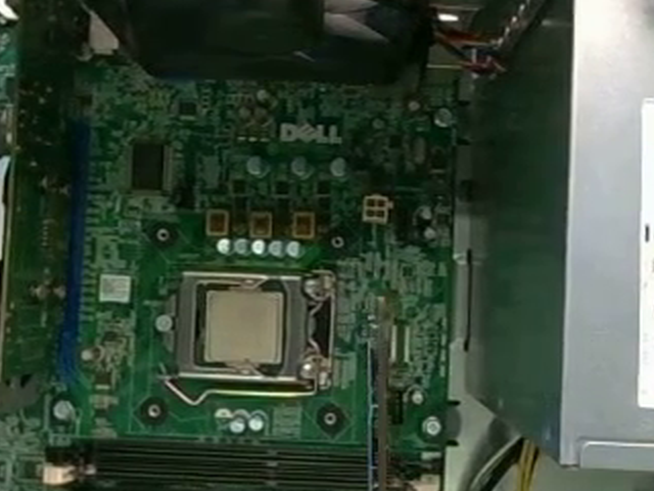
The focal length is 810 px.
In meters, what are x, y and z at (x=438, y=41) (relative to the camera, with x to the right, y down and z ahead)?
(0.041, -0.074, 0.297)

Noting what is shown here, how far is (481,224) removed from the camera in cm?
33.8

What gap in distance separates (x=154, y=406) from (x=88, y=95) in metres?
0.14

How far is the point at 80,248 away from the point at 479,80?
0.606 ft

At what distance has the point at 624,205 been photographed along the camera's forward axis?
0.21m

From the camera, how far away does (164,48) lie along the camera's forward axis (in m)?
0.26

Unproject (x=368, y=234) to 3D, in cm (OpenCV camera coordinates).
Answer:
(1.8, -0.5, 34.9)

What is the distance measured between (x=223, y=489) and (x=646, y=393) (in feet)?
0.64

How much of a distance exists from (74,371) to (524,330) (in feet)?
0.64

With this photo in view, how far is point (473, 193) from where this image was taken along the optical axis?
0.36 m

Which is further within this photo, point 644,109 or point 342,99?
point 342,99

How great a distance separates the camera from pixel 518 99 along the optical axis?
27.3cm

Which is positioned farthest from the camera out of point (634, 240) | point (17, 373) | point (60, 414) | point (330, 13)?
point (60, 414)

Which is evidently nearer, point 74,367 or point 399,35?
point 399,35

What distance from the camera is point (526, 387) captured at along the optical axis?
24.5 centimetres

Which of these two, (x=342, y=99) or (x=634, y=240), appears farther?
(x=342, y=99)

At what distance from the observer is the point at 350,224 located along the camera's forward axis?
1.144 ft

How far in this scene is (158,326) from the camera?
0.34 metres

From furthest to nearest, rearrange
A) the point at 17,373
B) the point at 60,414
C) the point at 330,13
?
the point at 60,414, the point at 17,373, the point at 330,13

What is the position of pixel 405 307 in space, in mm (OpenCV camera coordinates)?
(34, 27, 348)

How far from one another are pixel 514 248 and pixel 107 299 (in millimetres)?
175

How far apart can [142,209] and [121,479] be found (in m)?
0.11

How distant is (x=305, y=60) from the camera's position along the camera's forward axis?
11.30 inches
